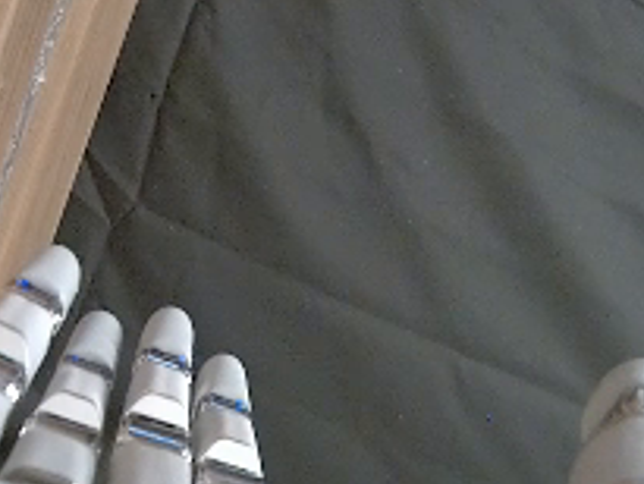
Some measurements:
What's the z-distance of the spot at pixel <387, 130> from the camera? 729 mm
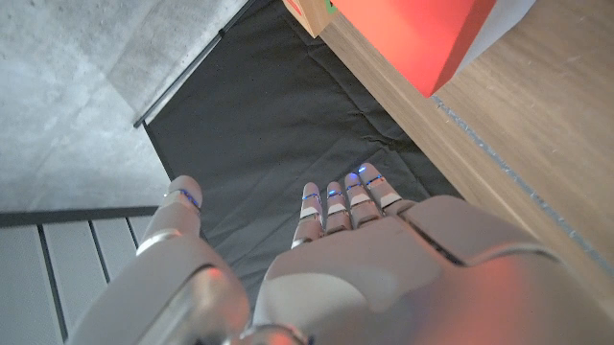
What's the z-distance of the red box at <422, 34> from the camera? 132 mm
